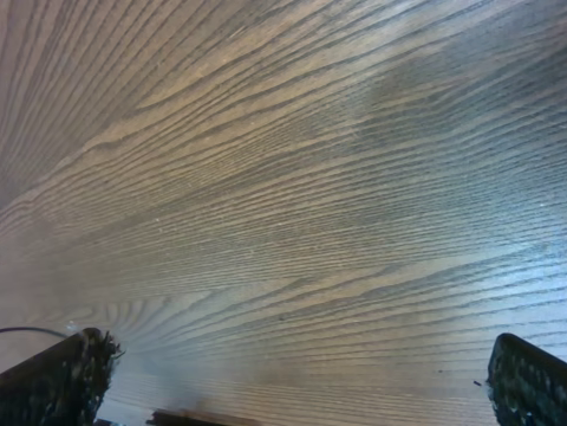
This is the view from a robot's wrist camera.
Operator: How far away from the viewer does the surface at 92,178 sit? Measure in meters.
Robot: about 0.360 m
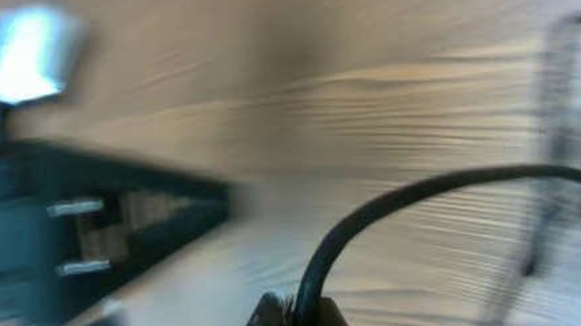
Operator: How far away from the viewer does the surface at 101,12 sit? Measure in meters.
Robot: about 0.641 m
